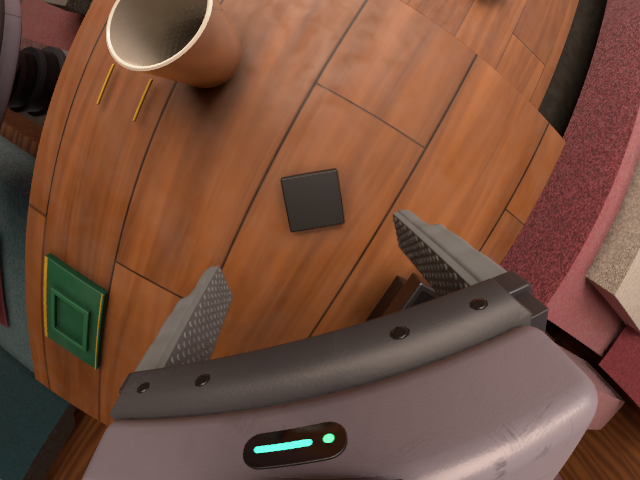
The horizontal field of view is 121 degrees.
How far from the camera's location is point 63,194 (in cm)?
26.2

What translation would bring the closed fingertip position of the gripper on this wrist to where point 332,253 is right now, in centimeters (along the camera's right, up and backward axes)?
(1.9, -0.3, -11.6)

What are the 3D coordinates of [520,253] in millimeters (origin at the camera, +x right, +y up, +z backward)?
(657, -44, -847)

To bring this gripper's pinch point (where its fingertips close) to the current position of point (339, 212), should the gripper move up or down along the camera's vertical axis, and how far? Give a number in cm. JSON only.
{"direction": "up", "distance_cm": 3.6}

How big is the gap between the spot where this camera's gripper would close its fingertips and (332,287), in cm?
13.6

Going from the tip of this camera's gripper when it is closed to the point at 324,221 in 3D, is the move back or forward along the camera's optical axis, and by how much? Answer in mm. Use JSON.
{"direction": "forward", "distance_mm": 94}

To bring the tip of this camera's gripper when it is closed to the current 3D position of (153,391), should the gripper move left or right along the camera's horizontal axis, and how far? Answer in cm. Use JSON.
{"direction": "left", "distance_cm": 3.8}

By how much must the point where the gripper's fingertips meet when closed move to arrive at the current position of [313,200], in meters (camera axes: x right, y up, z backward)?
(0.001, 0.046, -0.087)

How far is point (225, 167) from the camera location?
268 mm

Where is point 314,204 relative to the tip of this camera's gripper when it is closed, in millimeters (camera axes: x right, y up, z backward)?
(2, 42, -88)

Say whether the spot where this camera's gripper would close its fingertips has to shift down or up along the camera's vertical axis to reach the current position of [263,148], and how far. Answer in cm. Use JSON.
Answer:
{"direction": "up", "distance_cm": 9.3}

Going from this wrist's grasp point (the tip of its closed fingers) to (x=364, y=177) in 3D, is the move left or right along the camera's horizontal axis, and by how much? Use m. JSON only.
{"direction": "right", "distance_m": 0.048}

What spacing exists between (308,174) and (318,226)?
0.049 meters

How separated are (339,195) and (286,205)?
4.9 centimetres

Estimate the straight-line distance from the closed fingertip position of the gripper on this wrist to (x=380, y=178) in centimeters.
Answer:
13.2

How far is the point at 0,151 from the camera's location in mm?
565

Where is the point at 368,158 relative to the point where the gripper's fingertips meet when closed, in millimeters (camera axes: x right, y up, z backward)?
(51, 86, -86)

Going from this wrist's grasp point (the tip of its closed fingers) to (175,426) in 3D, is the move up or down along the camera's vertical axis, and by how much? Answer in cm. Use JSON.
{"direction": "down", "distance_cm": 3.1}

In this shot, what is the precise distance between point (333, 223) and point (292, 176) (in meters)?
0.057

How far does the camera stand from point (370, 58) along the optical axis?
240mm
